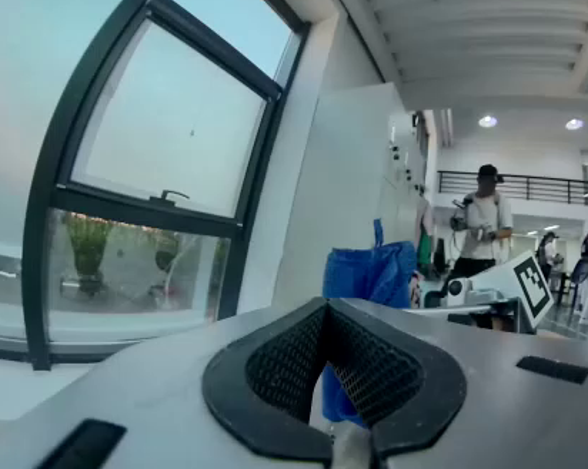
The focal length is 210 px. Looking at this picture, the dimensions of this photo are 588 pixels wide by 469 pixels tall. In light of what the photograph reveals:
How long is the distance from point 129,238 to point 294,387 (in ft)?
3.624

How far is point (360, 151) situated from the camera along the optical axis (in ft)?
2.923

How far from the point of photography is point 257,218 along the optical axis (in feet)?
3.932

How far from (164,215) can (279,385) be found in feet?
3.267

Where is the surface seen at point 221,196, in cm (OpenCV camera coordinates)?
(-39.3, -20.0, 114.1)

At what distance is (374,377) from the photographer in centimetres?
7.8

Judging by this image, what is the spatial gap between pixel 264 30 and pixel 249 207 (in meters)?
1.135

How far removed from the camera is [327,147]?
0.988 meters

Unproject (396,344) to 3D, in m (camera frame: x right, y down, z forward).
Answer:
(0.034, 0.040, 0.069)

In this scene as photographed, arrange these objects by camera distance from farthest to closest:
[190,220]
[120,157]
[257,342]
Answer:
[190,220], [120,157], [257,342]

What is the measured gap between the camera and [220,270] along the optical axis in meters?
1.295

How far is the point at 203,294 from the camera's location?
127.1 centimetres

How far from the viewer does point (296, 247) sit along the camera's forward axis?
1.060 metres

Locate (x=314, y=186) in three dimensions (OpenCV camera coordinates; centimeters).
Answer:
(9.8, -23.3, 101.9)

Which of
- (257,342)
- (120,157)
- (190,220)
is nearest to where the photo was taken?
(257,342)

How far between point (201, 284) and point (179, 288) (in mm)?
137

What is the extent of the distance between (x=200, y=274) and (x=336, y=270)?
122.6 centimetres

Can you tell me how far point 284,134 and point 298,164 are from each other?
9.29 inches

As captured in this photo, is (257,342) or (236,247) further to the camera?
(236,247)

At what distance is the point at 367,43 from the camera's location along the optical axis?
4.172 feet

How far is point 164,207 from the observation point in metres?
0.890

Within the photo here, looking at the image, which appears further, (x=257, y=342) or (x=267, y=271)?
(x=267, y=271)

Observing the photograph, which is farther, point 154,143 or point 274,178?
point 274,178
